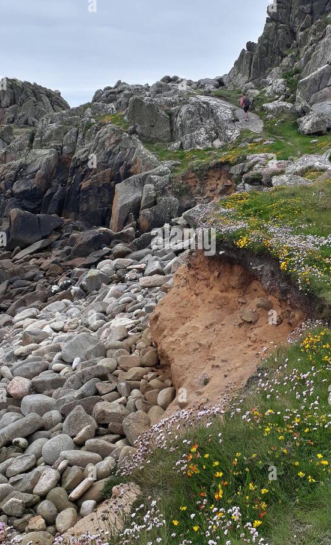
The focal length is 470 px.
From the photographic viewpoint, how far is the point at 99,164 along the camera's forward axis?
4222 centimetres

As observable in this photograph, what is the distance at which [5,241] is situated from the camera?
39418 millimetres

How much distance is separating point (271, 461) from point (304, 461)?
438 mm

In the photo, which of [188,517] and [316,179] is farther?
[316,179]

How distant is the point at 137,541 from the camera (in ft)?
19.1

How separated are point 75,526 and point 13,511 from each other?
1942 millimetres

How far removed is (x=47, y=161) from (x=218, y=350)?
39.2 metres

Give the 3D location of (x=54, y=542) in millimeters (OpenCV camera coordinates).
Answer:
(-1640, 4018, 7076)

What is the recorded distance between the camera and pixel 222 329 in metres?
13.9

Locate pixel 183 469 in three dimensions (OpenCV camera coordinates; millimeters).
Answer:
(267, 2868, 6850)

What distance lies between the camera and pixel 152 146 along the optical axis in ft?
140

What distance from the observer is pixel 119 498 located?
8.02 meters

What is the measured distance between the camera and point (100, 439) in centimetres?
1156

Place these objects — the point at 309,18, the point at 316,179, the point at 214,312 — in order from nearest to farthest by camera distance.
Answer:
the point at 214,312 → the point at 316,179 → the point at 309,18

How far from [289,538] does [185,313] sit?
10.7 metres

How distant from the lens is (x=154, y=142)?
142 ft

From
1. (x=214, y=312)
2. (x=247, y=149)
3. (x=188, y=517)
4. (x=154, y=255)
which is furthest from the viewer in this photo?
(x=247, y=149)

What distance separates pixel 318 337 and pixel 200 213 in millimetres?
17442

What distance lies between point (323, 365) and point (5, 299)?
959 inches

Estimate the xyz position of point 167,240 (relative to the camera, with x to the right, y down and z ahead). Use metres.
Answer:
(0.12, -1.97, 28.61)

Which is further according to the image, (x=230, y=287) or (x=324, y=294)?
(x=230, y=287)

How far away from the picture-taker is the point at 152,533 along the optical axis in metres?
5.86

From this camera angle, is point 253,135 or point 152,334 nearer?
point 152,334
